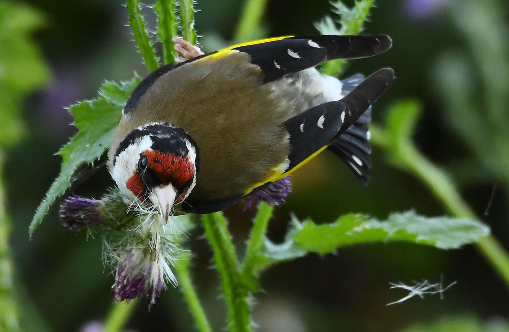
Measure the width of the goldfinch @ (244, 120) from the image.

roughly 0.049 meters

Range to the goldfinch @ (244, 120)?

roughly 0.315 meters

